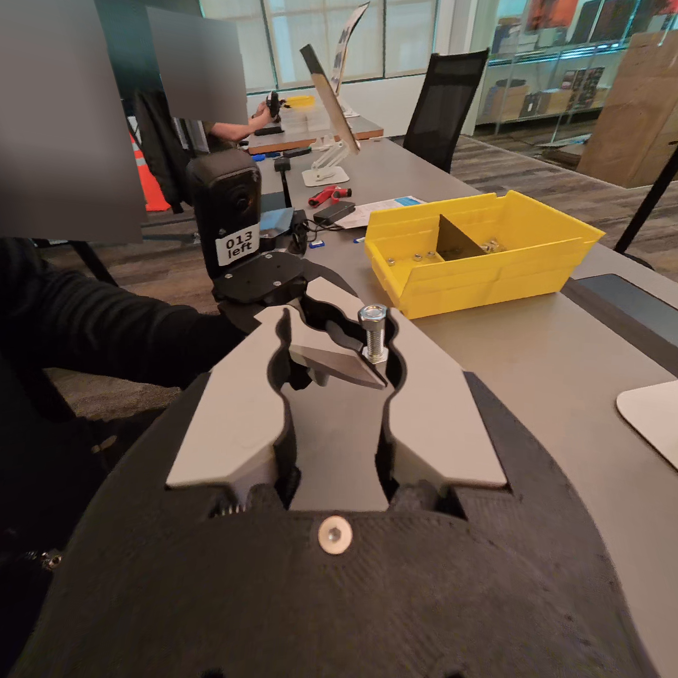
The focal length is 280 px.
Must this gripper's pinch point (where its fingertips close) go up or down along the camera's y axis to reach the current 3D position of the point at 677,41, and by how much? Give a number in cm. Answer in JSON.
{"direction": "up", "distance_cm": 205.9}

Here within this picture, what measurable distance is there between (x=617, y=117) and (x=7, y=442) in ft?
12.85

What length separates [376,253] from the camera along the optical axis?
0.52m

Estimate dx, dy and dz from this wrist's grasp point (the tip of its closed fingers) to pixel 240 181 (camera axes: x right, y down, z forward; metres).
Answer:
(-0.064, -0.087, 0.031)

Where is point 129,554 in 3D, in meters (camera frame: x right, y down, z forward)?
(-0.037, 0.038, 0.050)

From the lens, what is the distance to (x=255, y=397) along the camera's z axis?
0.270 ft

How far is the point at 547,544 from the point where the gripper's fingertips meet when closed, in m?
0.12

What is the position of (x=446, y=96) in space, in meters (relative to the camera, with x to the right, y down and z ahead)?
(0.500, -1.130, 1.326)

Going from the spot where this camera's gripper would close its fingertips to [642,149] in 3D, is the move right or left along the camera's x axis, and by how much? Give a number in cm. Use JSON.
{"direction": "right", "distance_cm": 243.6}

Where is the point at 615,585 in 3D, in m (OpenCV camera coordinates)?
(0.046, 0.041, 0.047)

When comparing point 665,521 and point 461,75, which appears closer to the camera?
point 665,521

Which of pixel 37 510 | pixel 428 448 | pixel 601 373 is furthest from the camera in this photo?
pixel 601 373

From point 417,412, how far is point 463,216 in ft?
1.93

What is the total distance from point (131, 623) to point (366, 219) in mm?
830

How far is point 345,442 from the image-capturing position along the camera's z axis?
0.32m

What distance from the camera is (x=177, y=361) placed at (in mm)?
308

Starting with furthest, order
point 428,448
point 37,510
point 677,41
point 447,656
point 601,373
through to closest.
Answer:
1. point 677,41
2. point 601,373
3. point 37,510
4. point 428,448
5. point 447,656

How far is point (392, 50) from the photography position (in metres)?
3.92

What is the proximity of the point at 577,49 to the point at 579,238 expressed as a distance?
18.611 feet

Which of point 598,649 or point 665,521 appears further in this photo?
point 665,521

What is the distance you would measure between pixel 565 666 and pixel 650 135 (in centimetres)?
361.6

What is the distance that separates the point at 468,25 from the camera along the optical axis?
358.1 centimetres

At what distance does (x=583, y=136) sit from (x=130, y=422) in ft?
15.96

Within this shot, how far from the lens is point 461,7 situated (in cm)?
360.4

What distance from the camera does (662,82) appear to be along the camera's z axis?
2087mm

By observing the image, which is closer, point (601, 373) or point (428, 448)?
point (428, 448)

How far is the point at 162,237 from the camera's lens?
2519 mm
